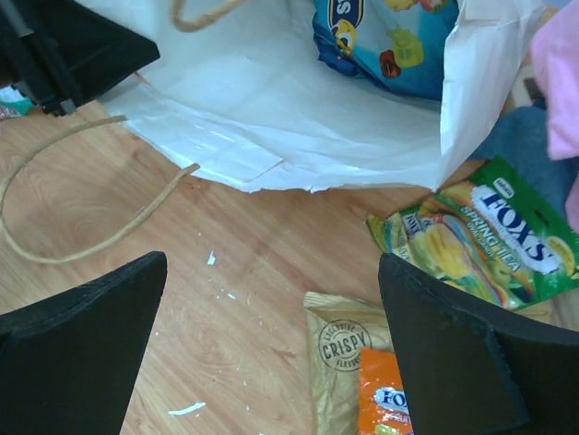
> What's the range from the camera to the surface at (402, 189) (centimeters)? Format: JSON
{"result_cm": 36.9}
> What's the range from the camera to the surface at (17, 14) (centimeters)? Format: JSON
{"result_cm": 18.9}
> What's the range from the camera to the surface at (232, 385) (centimeters)? Format: JSON
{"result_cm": 32.7}
> What's the range from the camera to the surface at (445, 347) (centimeters)? Format: JSON
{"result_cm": 9.1}
> What's the range from the camera to the surface at (391, 323) (centimeters)? Format: JSON
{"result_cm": 13.5}
> What's the range from the camera to the surface at (81, 244) (centimeters)? Format: JSON
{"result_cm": 36.1}
> I want to know how far the surface at (141, 262) is from the camera. Use centimeters. Format: JSON
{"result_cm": 13.0}
